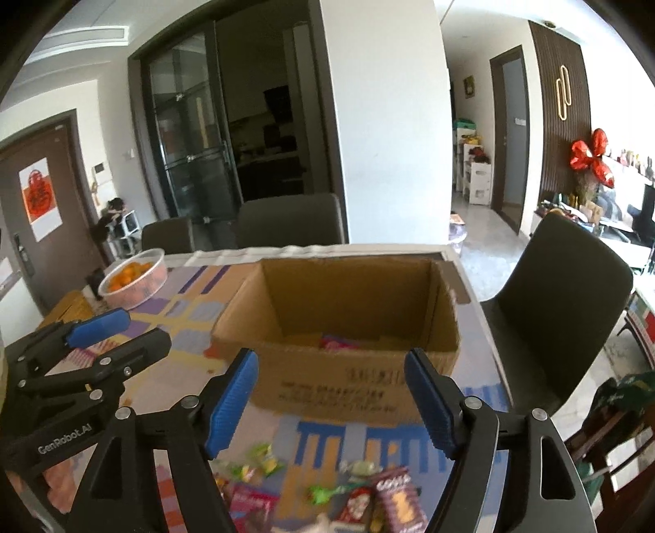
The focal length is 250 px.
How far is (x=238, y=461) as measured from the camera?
0.798 ft

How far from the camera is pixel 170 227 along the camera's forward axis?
2.776 feet

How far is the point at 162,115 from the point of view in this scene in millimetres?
1279

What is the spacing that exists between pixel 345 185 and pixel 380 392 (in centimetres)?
127.0

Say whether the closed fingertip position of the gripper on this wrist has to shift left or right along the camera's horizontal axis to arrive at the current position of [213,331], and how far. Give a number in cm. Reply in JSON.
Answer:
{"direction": "left", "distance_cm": 11.8}

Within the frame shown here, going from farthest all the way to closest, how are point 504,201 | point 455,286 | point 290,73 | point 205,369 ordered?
point 504,201
point 290,73
point 455,286
point 205,369

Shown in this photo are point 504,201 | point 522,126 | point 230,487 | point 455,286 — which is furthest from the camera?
point 504,201

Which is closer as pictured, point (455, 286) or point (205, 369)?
point (205, 369)

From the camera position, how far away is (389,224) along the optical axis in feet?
4.621

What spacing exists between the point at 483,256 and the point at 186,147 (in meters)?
2.559

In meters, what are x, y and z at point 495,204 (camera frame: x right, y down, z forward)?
(2.258, -1.068, 2.825)

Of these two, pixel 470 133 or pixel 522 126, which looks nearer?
pixel 522 126

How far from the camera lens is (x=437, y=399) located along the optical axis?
7.7cm

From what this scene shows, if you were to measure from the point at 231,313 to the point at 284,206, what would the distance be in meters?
0.606

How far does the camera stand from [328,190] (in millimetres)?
1496

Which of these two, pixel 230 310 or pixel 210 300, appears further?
pixel 210 300

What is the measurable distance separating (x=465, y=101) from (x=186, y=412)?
4.676m

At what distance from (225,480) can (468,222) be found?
3.005m

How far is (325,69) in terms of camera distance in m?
0.947

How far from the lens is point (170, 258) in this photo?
791 mm

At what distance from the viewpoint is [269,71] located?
244.9 cm

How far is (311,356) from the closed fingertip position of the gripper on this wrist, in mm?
79

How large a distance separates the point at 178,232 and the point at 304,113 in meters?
1.051

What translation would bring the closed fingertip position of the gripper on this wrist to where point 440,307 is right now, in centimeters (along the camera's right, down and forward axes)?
(12.1, -0.9, 13.4)

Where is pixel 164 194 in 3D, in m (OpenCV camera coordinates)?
(-1.372, -0.720, 1.659)

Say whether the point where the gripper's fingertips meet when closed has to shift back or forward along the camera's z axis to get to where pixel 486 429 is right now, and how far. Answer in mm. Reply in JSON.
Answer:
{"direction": "back", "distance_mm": 72}

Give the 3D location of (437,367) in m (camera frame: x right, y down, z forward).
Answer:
(0.085, 0.068, 0.182)
